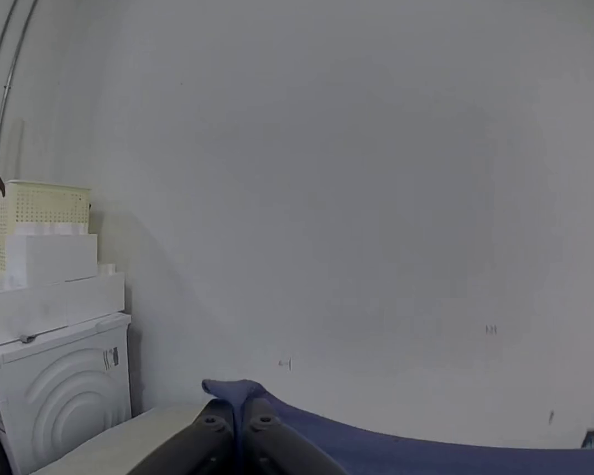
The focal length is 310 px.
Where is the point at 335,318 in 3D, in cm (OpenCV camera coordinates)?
(12.5, 24.7, 94.9)

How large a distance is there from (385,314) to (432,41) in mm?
909

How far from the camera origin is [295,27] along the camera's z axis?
1006mm

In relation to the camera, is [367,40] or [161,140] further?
[161,140]

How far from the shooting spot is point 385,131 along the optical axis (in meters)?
0.929

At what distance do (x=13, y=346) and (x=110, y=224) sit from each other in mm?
738

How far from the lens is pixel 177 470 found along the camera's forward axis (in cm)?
5.7

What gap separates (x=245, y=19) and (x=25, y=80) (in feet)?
4.138

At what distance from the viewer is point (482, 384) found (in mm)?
815

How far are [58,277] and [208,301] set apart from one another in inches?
20.67

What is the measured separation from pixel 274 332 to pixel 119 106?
1.198 meters

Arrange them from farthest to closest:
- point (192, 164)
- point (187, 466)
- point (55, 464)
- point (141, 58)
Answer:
1. point (141, 58)
2. point (192, 164)
3. point (55, 464)
4. point (187, 466)

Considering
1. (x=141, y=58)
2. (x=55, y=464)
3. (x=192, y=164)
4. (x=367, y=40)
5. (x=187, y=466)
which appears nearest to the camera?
(x=187, y=466)

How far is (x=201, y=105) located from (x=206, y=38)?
32.6 cm

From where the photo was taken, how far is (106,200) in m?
1.212

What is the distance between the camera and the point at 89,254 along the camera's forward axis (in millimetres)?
902

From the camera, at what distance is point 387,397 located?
89.0 centimetres

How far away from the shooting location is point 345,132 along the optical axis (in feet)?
3.153

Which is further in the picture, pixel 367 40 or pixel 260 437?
pixel 367 40

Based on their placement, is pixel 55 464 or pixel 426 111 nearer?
pixel 55 464

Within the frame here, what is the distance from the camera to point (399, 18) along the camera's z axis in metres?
0.911

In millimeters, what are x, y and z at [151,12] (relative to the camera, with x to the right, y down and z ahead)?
(-654, -1149, 1189)

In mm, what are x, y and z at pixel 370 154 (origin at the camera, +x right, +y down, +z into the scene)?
(232, -256, 940)
